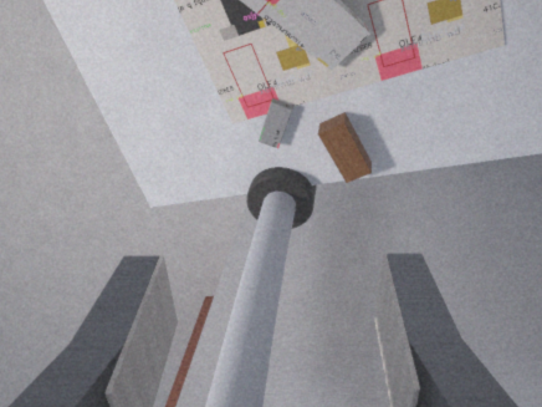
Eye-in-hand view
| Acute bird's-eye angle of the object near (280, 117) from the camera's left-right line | 73 degrees |
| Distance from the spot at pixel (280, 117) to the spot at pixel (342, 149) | 8.2 cm |
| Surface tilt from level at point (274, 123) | 0 degrees |
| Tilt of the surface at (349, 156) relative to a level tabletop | 0 degrees |
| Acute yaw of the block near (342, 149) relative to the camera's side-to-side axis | 58 degrees |
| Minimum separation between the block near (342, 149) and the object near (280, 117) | 3.7 cm |
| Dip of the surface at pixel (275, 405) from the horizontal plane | 90 degrees |
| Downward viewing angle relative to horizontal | 52 degrees |
